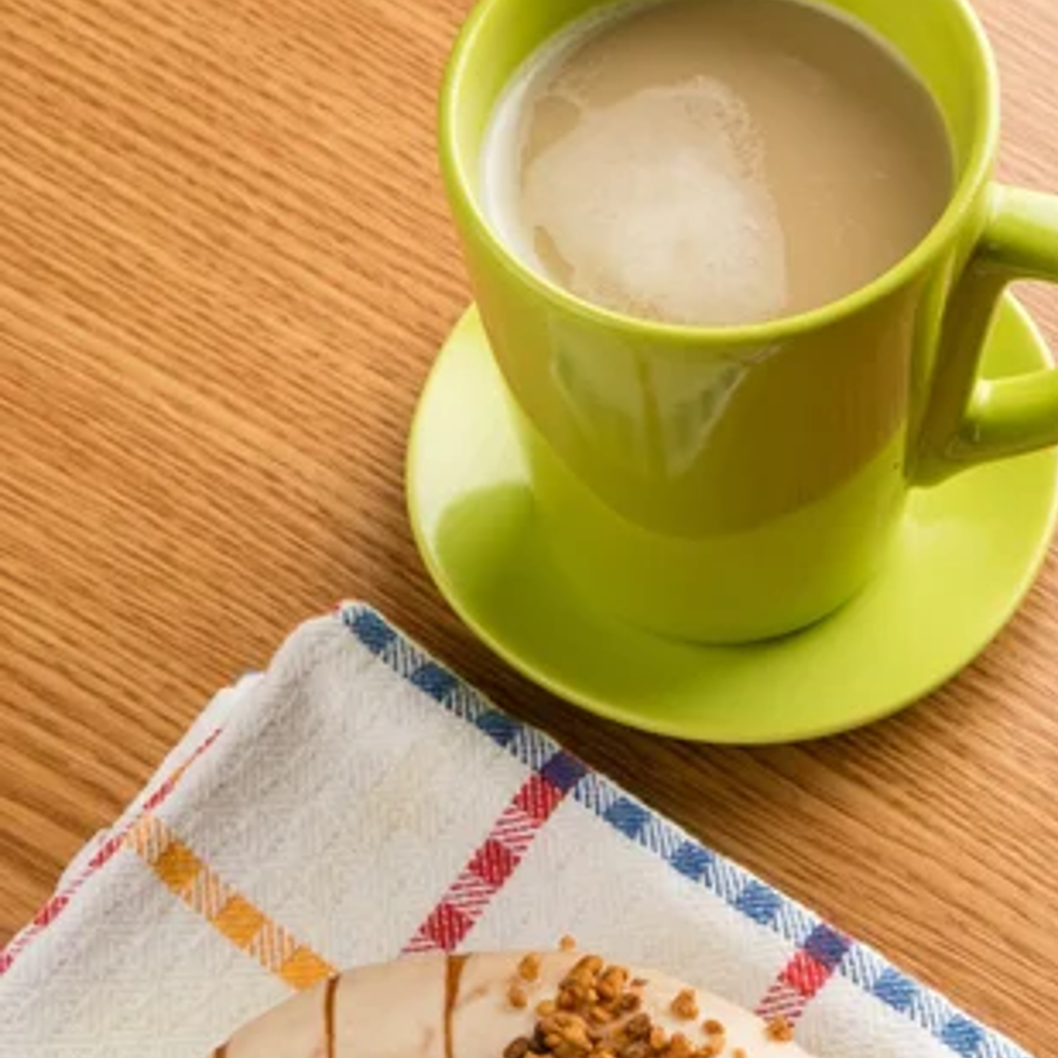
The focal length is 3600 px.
1. 100 centimeters — is the green saucer seen at (724,683) closer than that to the camera?
Yes.
2. how far away is the green coffee mug seen at (806,392) from the camera in this shot
Roughly is fine. Tell me briefly.
Looks like 45 centimeters.
3. The green coffee mug seen at (806,392) to pixel (402,66), how far? Roughly is fine. Answer in a sentence.
The distance is about 14 centimeters.
4. From the viewpoint of this shot, is pixel (1046,905) under 110 centimeters away?
Yes.
5. How far apart, point to point, are pixel (18,970) and pixel (765,796)? Roughly is fine. Tell me briefly.
Around 11 centimeters, point to point.
6. What depth would a depth sensor at the camera report for pixel (765,796)? Roughly is fine. Tell me briefly.
51 centimeters, roughly.
